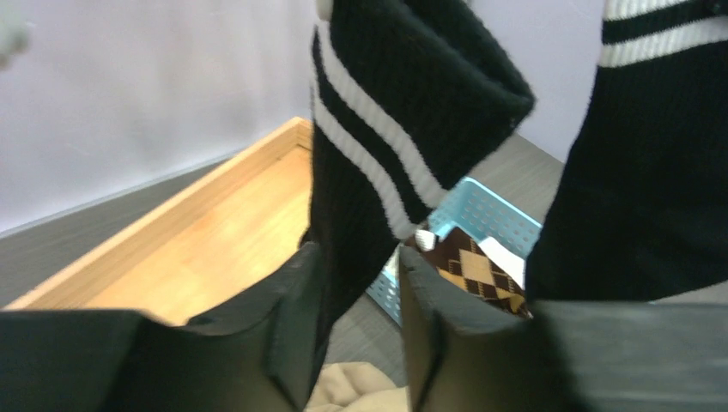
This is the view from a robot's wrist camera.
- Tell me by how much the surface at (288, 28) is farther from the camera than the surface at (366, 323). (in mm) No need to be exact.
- 133 millimetres, approximately.
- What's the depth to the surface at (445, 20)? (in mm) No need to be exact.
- It's 70 millimetres away.
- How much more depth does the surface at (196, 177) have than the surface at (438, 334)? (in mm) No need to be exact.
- My estimate is 510 millimetres.
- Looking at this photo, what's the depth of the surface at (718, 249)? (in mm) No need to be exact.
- It's about 174 millimetres away.
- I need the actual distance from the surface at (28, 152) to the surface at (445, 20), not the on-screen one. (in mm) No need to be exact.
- roughly 578 millimetres
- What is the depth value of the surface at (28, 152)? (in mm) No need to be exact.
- The depth is 454 millimetres.
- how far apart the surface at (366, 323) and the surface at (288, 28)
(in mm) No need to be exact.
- roughly 453 millimetres
